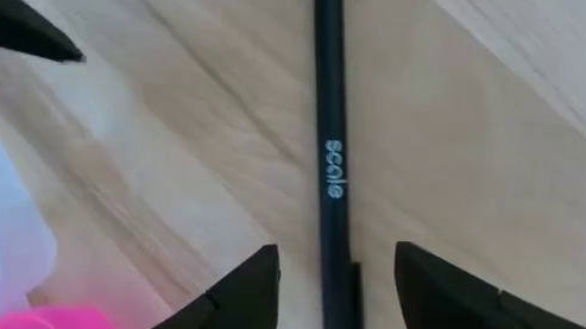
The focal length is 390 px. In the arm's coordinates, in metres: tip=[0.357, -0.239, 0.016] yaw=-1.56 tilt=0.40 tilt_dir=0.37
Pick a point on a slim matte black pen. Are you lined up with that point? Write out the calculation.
Slim matte black pen: pixel (341, 320)
Where the gripper would land: (336, 249)
Error right in the picture ≈ 0.002 m
Error up in the picture ≈ -0.022 m
Picture right, in the arm's axes = (cos(yaw), sin(yaw)) = (cos(-1.56), sin(-1.56)) = (0.011, -1.000)
Picture up, in the arm's axes = (-sin(yaw), cos(yaw)) = (1.000, 0.011)
Move = error right × picture right + error up × picture up = 0.002 × (0.011, -1.000) + (-0.022) × (1.000, 0.011) = (-0.022, -0.002) m
Target = tip + move = (0.357, -0.239) + (-0.022, -0.002) = (0.335, -0.241) m
Length of the move = √((-0.022)² + (-0.002)²) = 0.022 m
Lined up (within 0.02 m)? 0.022 ≥ 0.02, so no
